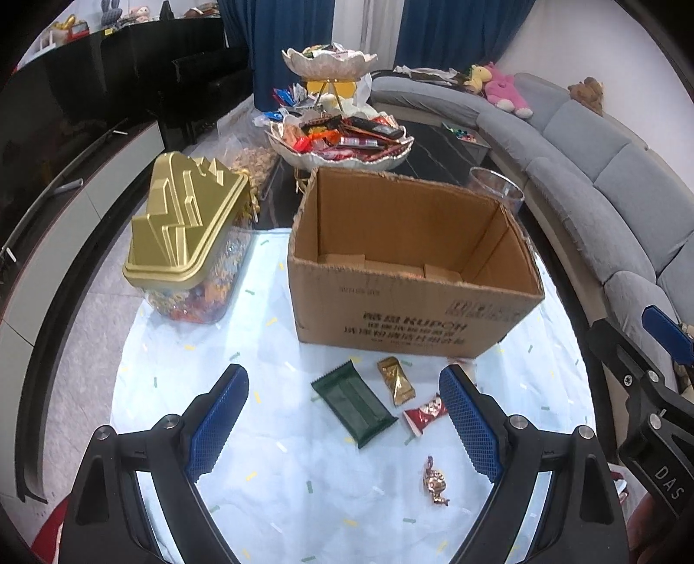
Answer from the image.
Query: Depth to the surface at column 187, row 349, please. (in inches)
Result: I'd estimate 11.7 in.
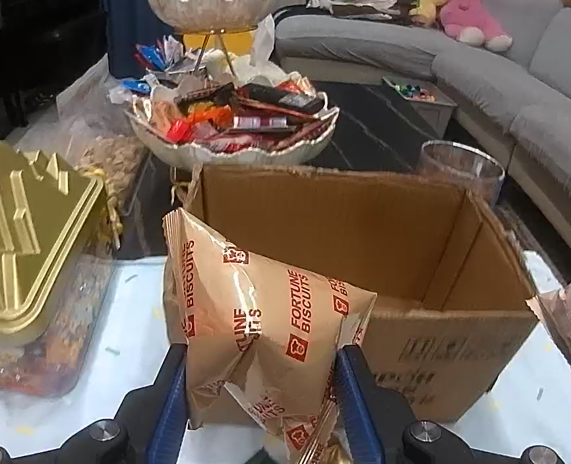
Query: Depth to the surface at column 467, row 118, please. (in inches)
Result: I'd estimate 60.3 in.
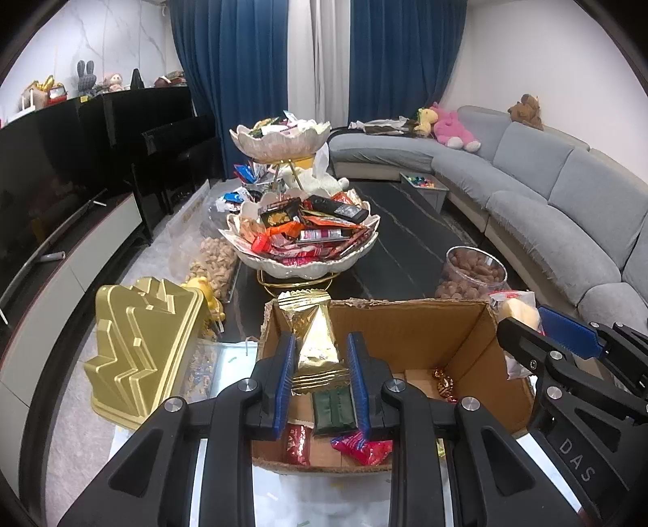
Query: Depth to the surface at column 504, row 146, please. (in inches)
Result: I'd estimate 53.6 in.
